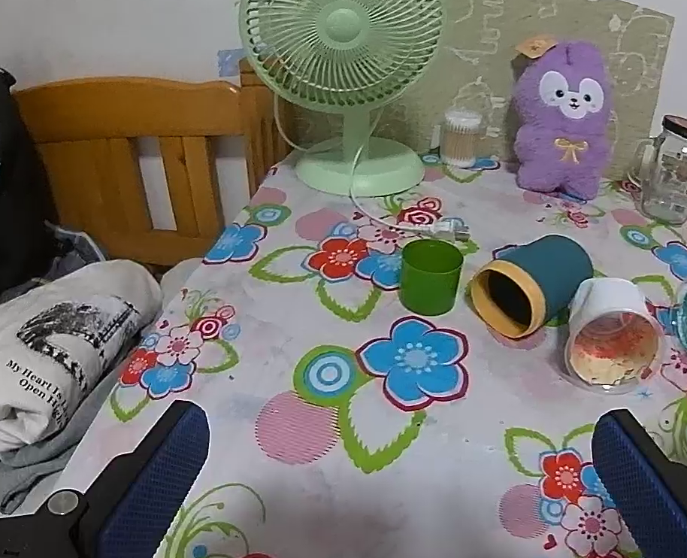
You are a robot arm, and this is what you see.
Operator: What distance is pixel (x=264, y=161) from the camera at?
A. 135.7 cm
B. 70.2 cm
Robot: B.
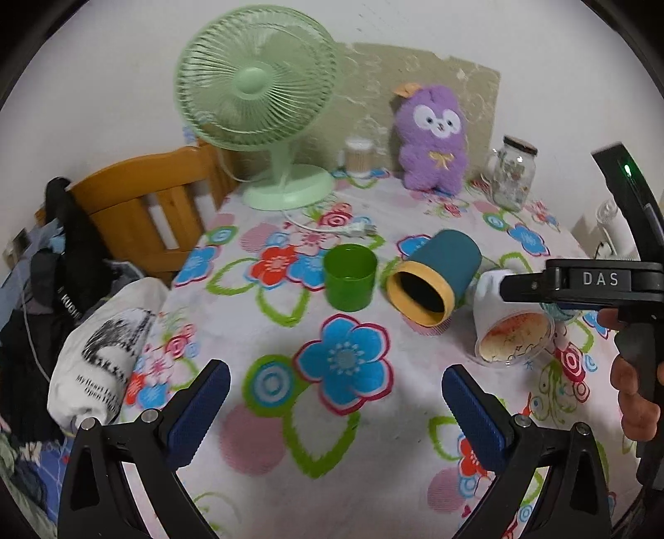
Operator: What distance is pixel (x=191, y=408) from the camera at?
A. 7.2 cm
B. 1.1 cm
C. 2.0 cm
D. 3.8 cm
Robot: A.
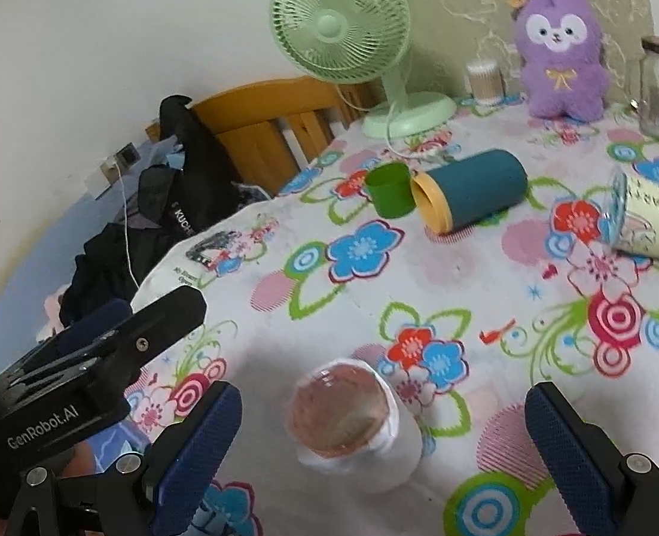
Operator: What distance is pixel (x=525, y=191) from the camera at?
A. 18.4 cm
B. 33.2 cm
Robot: B.
